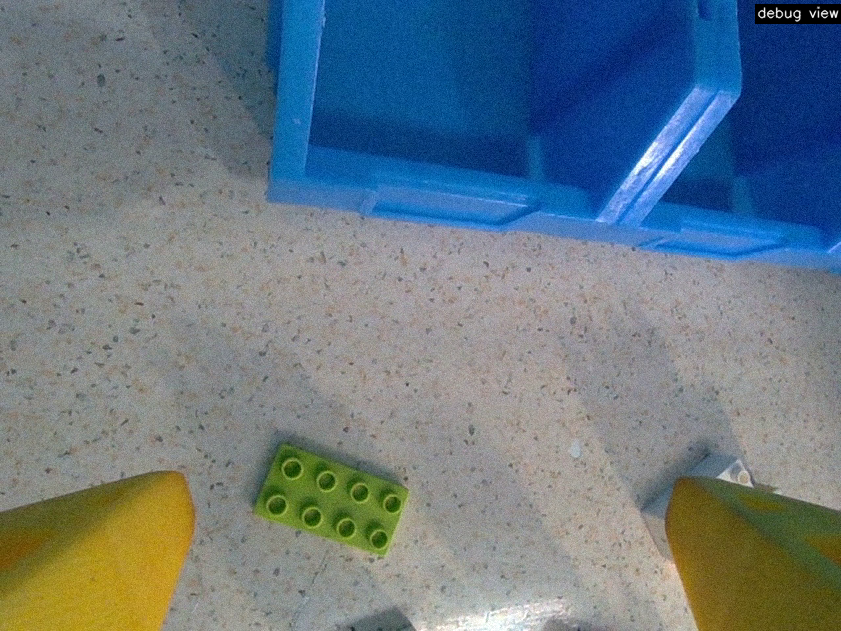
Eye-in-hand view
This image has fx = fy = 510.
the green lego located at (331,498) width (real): 3.1 cm
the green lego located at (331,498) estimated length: 6.3 cm
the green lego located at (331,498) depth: 22.5 cm
